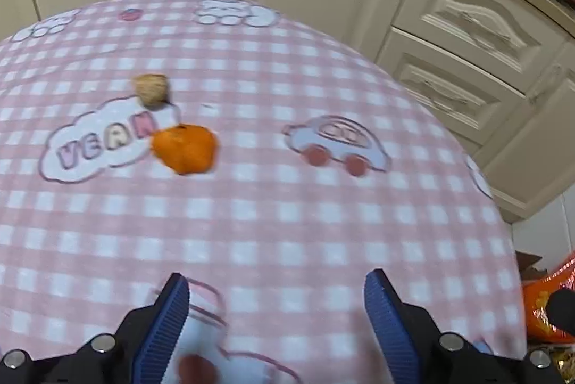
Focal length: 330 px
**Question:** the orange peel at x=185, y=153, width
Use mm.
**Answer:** Best guess: 39 millimeters.

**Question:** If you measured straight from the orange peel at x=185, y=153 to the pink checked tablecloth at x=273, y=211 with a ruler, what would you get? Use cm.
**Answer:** I get 5.8 centimeters.

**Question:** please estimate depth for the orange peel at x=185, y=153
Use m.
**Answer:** Looks like 0.177 meters.

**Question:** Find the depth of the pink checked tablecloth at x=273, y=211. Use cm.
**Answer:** It's 17.7 centimeters away.

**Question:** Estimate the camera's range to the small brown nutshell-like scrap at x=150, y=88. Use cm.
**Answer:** It's roughly 19.3 centimeters from the lens.

